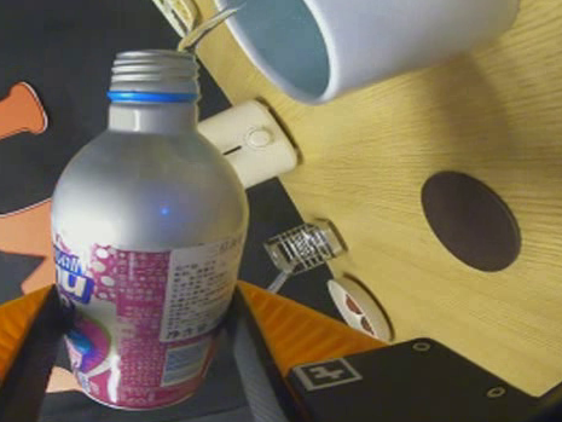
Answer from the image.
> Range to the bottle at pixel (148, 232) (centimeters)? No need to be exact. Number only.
10
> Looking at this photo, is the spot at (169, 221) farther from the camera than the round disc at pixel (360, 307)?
No
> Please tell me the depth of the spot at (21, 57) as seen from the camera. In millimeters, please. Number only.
690
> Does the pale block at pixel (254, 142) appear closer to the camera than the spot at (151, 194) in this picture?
No
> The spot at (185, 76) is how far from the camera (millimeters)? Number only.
104
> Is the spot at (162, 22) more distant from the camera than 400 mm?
Yes
